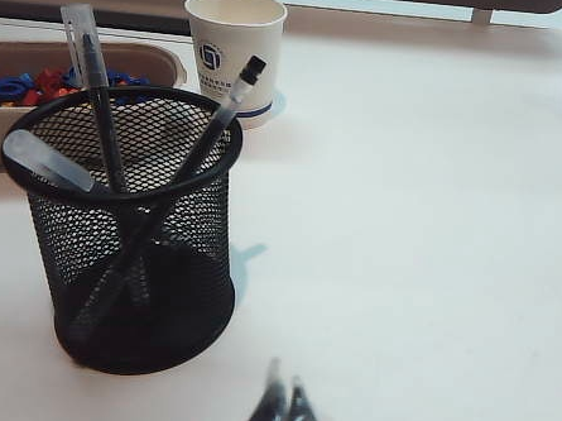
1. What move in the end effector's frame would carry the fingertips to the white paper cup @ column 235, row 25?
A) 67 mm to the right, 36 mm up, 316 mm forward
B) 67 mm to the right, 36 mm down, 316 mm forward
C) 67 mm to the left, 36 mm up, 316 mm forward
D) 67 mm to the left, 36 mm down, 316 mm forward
D
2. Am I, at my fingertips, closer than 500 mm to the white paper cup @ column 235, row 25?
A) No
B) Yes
B
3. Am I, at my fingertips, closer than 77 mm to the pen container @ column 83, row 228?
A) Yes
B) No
B
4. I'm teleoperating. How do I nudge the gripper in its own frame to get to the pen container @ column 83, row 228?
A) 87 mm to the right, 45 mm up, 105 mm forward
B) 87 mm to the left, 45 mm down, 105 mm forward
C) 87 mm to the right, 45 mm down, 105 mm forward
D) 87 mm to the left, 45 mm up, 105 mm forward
B
